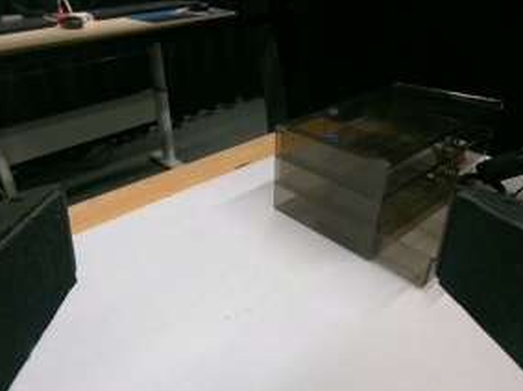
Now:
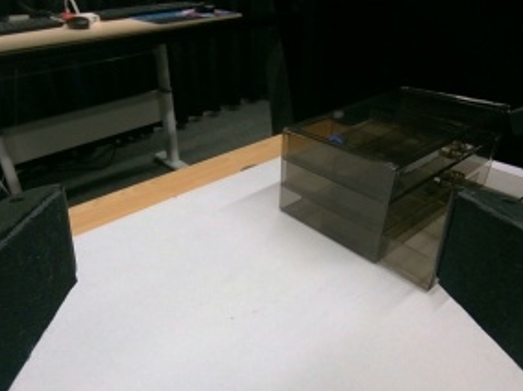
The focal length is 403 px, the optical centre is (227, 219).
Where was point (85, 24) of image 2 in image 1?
[79, 24]
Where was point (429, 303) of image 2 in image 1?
[424, 300]
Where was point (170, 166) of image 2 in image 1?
[166, 165]
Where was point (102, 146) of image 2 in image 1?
[98, 146]
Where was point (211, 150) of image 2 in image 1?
[207, 148]
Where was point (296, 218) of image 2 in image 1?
[291, 216]
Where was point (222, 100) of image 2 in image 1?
[218, 98]
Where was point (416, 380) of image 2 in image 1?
[411, 377]
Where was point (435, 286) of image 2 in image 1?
[430, 283]
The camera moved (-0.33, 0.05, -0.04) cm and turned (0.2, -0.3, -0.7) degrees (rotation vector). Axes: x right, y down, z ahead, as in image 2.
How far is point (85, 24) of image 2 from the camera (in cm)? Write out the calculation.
Same point in image 1: (79, 24)
Lens distortion: small
Corrected for the turn = (79, 24) rotated by (-0.2, 0.3, 0.7) degrees = (84, 24)
Parallax in x = 84 - 85 = -1 px, too small to triangulate
Depth ≈ 129.4 cm
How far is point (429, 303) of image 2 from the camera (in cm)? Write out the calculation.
Same point in image 1: (424, 300)
Lens distortion: small
Corrected for the turn = (424, 300) rotated by (-0.2, 0.3, 0.7) degrees = (426, 304)
Parallax in x = 426 - 429 = -3 px, too small to triangulate
Depth ≈ 34.5 cm
